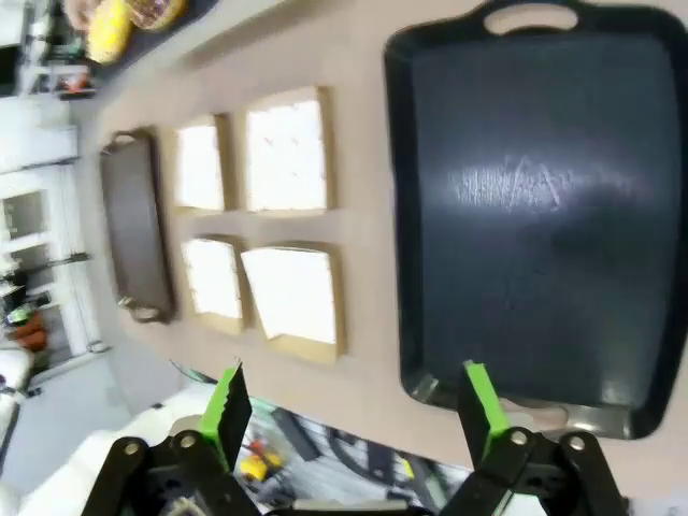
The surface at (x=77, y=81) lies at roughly 2.2 m from the camera.
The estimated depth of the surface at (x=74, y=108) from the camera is 2.9 m.
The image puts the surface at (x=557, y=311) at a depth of 0.3 m.
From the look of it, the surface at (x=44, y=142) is 2.9 m from the camera.
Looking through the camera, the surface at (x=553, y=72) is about 0.3 m away.
